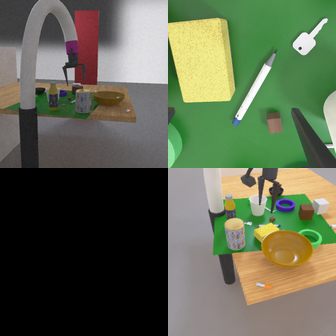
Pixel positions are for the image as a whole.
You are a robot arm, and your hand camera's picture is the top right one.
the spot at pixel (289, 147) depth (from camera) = 26 cm
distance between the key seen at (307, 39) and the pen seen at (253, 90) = 9 cm
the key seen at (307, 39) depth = 20 cm
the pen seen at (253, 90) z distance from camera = 22 cm
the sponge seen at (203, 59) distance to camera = 18 cm
